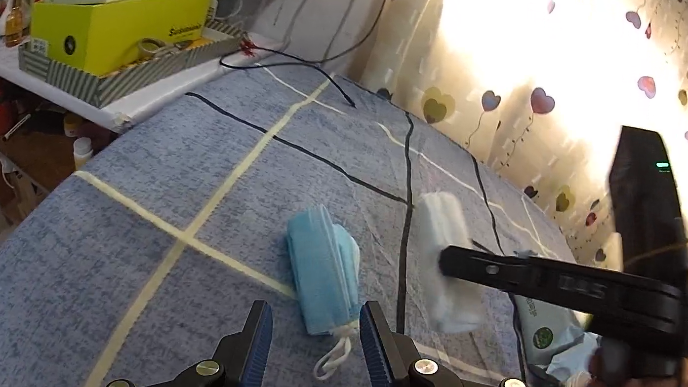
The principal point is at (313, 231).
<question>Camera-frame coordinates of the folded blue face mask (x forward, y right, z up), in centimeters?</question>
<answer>18.6, 0.6, -2.3</answer>
